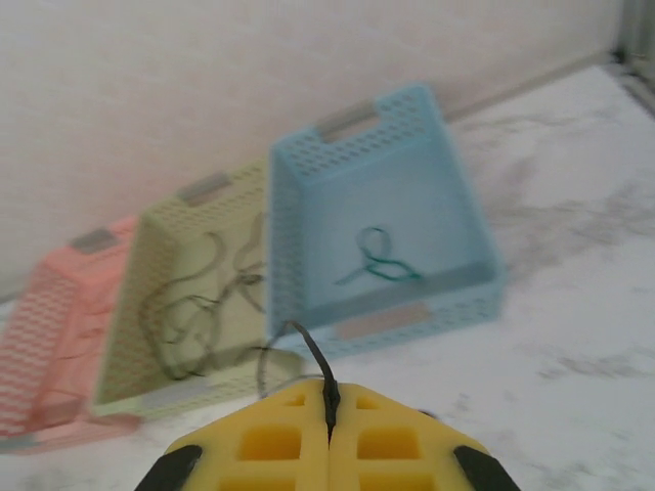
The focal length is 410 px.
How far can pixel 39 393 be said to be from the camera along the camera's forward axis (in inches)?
22.10

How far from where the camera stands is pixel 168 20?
0.433 m

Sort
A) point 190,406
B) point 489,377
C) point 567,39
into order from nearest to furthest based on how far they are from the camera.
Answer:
point 489,377 < point 190,406 < point 567,39

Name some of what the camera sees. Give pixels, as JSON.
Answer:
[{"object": "green cable", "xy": [381, 264]}]

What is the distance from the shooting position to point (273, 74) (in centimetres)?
49.4

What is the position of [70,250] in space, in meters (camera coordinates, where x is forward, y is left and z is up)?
(0.618, 0.397, -0.002)

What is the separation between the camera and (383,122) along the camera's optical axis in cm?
50.7

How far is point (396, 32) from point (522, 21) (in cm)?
15.2

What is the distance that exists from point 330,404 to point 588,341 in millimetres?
334

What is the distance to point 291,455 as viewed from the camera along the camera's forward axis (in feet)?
0.238

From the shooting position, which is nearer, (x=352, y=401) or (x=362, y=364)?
(x=352, y=401)

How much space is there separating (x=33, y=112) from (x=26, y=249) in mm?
312

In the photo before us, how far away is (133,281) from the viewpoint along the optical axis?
51.2 centimetres

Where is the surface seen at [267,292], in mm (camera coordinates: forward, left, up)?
(388, 58, -42)

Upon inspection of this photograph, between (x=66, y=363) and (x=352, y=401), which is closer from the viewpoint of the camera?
(x=352, y=401)

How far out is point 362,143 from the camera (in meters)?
0.528

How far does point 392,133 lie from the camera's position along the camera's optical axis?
1.703 ft

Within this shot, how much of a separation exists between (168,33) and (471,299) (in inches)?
16.51
